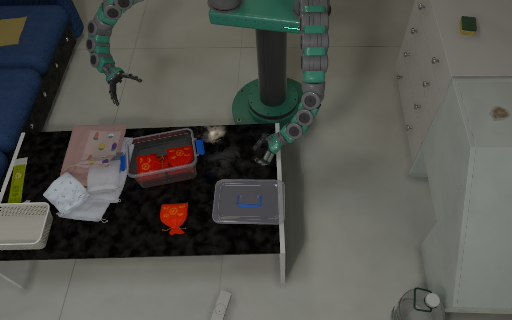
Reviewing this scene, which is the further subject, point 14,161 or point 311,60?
point 14,161

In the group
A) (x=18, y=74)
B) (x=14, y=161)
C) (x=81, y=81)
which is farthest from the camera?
(x=81, y=81)

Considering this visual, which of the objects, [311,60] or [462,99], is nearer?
[311,60]

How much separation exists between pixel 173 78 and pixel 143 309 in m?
1.592

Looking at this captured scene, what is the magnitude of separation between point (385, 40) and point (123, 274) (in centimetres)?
237.5

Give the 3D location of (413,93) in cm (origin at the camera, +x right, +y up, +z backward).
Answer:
(90.5, 38.2, -253.0)

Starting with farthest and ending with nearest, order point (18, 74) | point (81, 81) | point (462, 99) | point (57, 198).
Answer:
point (81, 81), point (18, 74), point (57, 198), point (462, 99)

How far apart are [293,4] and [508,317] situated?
1.832 meters

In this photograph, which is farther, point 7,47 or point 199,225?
point 7,47

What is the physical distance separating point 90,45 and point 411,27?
1781 mm

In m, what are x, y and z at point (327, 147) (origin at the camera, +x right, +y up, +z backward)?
(0.441, 0.077, -2.714)

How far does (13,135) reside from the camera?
2443 millimetres

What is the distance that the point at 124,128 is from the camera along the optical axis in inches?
91.48

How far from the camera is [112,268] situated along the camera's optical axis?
2.354m

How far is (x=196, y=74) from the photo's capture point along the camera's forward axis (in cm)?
311.2

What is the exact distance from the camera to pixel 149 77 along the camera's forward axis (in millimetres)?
3119

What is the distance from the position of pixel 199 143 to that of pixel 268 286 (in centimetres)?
81.6

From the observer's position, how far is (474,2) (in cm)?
217.8

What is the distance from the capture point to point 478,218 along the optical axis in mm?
1784

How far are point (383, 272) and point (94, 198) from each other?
148.8 centimetres

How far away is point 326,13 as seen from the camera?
1.670 m

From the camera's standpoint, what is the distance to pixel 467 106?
182.4 centimetres

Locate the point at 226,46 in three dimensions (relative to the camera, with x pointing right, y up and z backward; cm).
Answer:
(-21.8, 83.9, -325.4)
